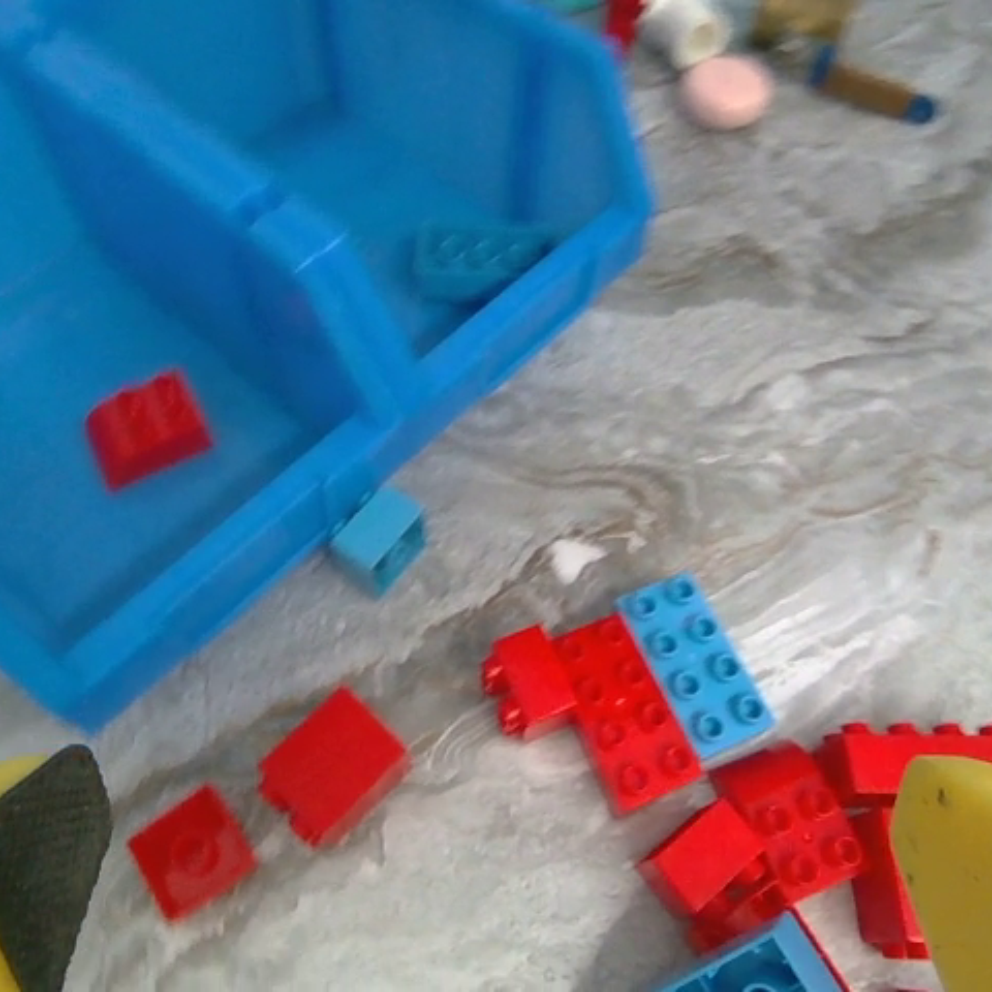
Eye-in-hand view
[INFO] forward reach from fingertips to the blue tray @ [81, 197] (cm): 32.4
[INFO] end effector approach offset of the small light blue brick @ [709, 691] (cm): 16.1
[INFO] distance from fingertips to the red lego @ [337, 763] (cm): 18.2
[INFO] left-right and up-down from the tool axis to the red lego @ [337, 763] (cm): left by 4.8 and down by 11.8
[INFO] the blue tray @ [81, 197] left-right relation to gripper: left
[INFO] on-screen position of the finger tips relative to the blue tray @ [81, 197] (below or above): below
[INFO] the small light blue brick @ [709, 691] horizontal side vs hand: right
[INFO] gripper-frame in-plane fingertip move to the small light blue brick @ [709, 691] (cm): right by 7.9 and down by 11.4
